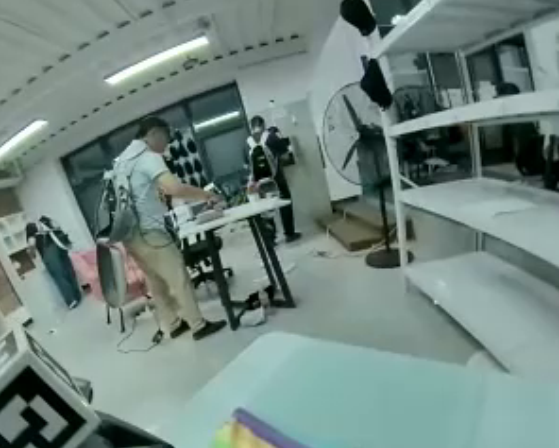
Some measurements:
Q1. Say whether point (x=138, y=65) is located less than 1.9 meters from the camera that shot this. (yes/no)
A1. No

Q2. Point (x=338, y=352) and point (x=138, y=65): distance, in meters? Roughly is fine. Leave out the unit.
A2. 3.5

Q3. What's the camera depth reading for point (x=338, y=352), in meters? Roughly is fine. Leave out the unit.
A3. 0.4

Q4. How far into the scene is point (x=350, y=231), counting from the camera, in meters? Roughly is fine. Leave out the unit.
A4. 3.2

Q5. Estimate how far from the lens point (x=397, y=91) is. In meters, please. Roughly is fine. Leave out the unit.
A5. 4.5

